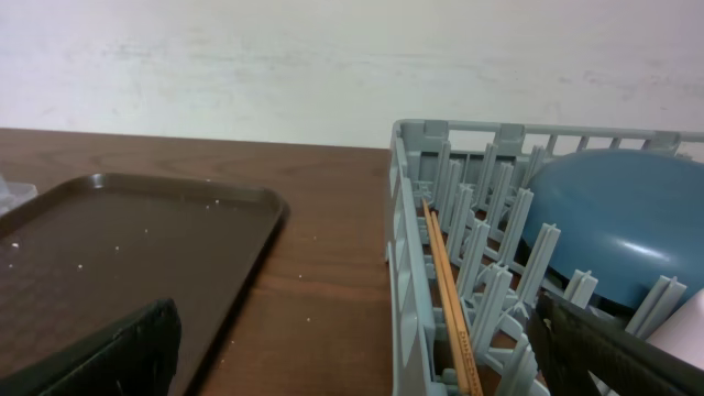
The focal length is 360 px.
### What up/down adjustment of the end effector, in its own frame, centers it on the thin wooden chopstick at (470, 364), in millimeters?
136 mm down

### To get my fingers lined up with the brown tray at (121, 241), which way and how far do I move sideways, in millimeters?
246 mm to the left

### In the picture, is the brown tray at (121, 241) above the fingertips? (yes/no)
yes

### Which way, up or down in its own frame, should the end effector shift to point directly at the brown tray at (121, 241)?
down

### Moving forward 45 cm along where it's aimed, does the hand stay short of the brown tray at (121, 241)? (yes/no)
no

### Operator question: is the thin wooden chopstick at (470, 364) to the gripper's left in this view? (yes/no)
no

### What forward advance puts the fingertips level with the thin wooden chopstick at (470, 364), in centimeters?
10.3 cm

